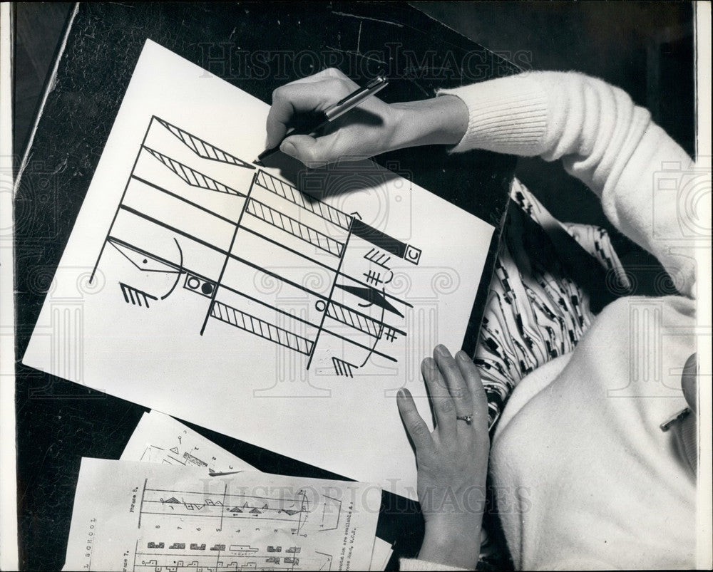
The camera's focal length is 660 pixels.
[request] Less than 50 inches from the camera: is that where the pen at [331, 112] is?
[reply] yes
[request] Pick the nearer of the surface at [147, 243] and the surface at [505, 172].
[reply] the surface at [147, 243]
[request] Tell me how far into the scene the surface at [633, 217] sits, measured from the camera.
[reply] about 25.9 inches
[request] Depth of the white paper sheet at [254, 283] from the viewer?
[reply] about 23.5 inches
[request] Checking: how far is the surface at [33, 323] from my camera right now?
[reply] about 22.4 inches
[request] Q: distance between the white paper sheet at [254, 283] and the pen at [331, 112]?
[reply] about 6.5 inches
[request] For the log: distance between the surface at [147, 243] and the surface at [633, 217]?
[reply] about 18.2 inches
